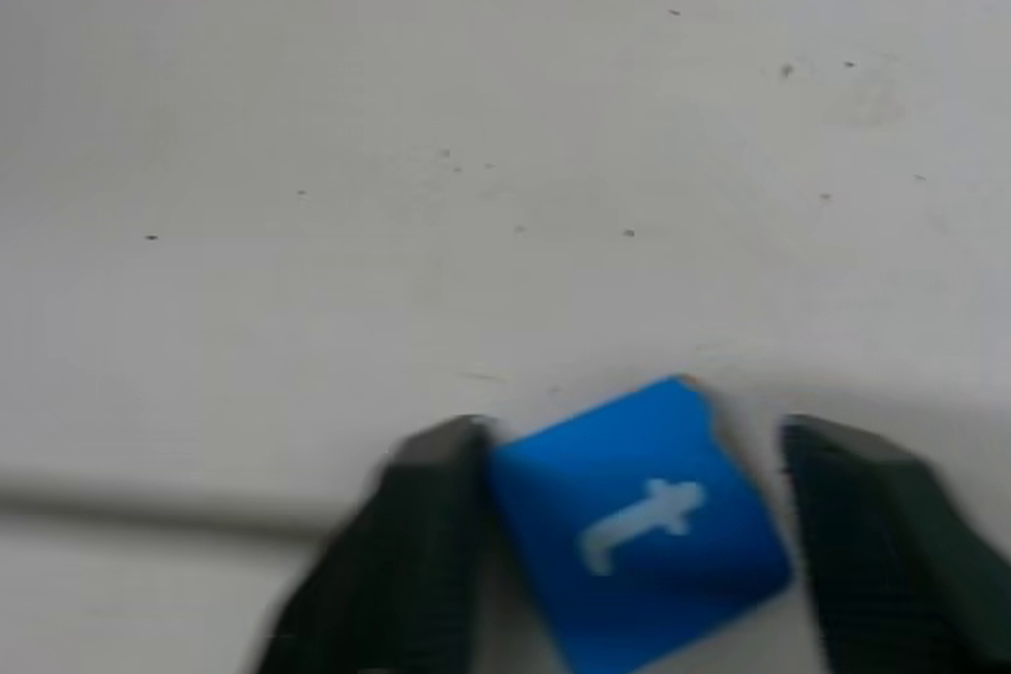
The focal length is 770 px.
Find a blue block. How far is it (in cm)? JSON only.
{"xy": [646, 542], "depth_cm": 8.9}
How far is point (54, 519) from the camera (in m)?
0.088
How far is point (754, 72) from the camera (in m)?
0.121
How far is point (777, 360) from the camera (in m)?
0.106
